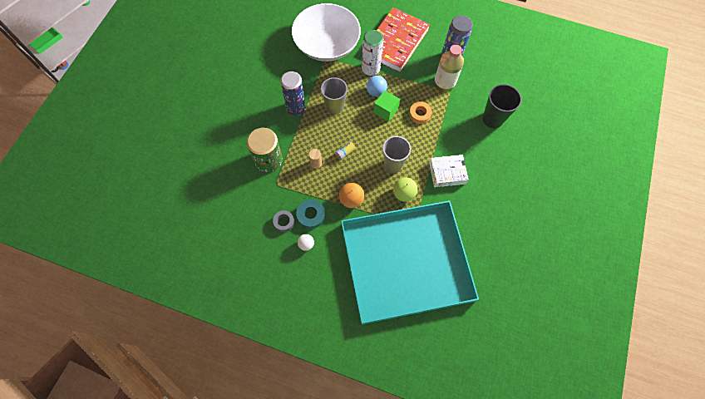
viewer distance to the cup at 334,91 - 1248 mm
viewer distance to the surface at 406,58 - 1312 mm
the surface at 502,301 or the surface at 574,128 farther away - the surface at 574,128
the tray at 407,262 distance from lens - 1116 mm
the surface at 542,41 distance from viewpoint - 1370 mm
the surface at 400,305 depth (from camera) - 1078 mm
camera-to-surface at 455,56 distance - 1175 mm
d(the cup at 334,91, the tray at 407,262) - 501 mm
